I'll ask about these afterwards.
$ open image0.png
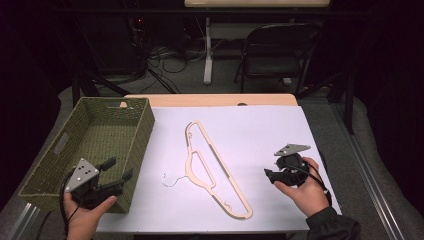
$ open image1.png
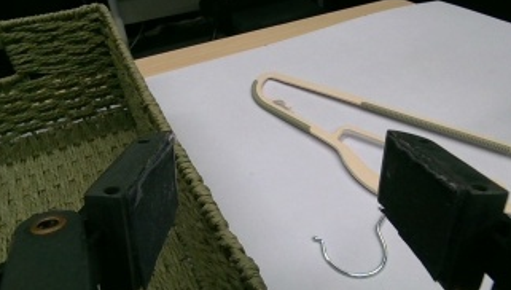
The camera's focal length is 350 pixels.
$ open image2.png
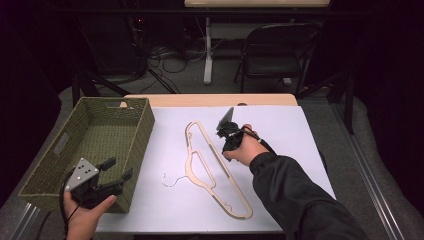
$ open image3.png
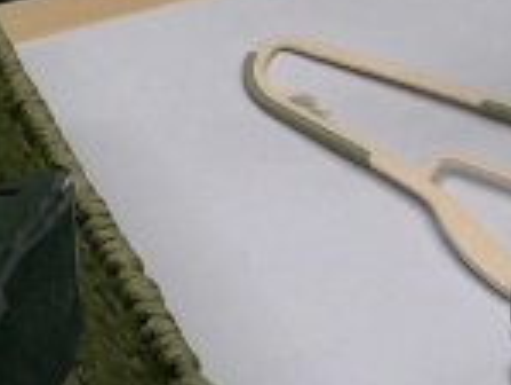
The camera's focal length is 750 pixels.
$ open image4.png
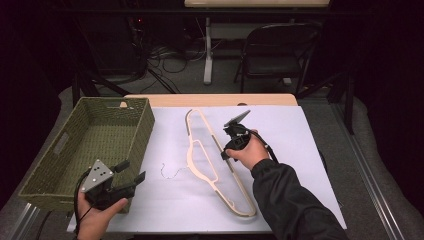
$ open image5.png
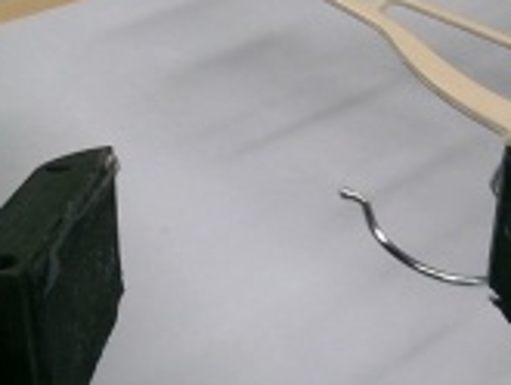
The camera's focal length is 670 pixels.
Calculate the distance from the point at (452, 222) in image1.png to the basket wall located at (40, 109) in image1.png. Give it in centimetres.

About 38.2 cm, straight-line.

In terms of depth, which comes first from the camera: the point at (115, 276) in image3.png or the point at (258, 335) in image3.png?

The point at (115, 276) in image3.png, by the look of it.

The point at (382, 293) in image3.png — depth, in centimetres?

Looks like 30.2 cm.

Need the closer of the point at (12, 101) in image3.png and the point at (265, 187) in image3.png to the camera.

That would be the point at (12, 101) in image3.png.

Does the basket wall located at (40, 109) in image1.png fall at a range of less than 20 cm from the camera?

no

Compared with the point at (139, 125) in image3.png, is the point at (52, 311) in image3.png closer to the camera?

yes

